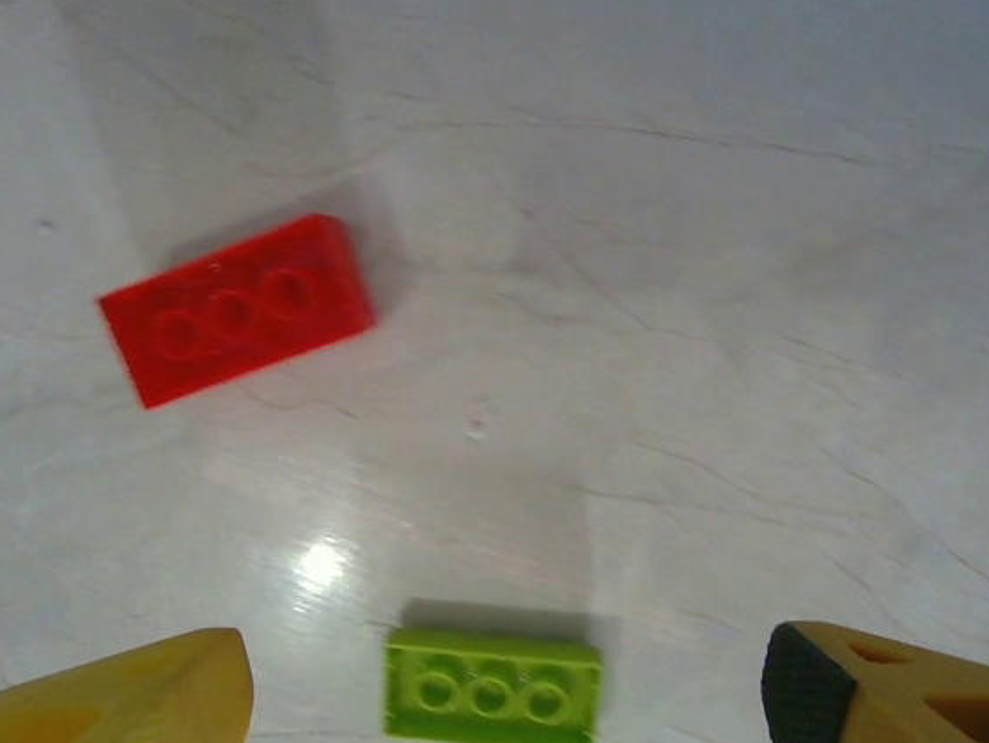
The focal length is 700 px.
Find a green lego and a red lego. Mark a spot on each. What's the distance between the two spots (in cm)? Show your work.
Green lego: at (472, 690), depth ≈ 20.3 cm
Red lego: at (275, 297), depth ≈ 17.7 cm
Offset in the image plane ≈ 12.2 cm
Depth offset = 20.3 - 17.7 = 2.6 cm
Distance = sqrt(offset in the image plane^2 + depth offset^2) = sqrt(12.2^2 + 2.6^2) = 12.5 cm
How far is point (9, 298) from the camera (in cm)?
20.4
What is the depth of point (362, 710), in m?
0.222
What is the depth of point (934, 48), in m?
0.172
